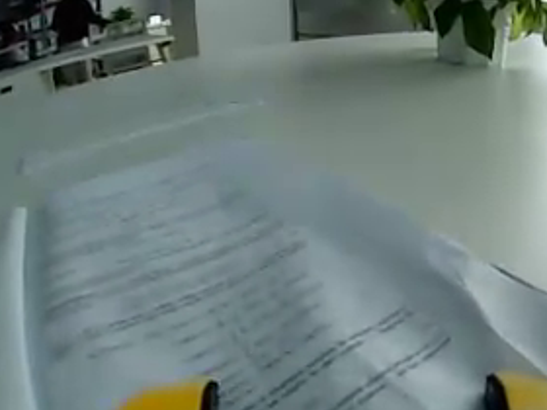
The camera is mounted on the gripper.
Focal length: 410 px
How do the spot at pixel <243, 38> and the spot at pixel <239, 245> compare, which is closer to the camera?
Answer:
the spot at pixel <239, 245>
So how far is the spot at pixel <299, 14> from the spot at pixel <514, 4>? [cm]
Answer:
approximately 315 cm
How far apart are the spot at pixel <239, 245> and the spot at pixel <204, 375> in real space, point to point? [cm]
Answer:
approximately 8 cm
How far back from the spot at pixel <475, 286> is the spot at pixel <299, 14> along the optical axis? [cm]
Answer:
approximately 327 cm
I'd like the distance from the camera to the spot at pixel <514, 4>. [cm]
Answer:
approximately 57 cm
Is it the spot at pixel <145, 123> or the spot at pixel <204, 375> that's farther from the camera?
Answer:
the spot at pixel <145, 123>
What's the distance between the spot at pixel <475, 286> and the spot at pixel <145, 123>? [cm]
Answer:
approximately 42 cm
